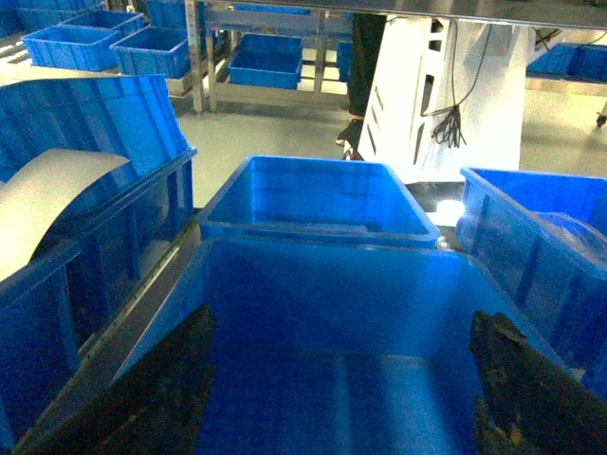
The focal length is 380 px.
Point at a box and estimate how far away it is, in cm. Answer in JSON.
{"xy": [291, 198], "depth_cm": 89.4}
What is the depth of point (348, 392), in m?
0.45
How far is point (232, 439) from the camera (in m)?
0.39
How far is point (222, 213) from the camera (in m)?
0.59
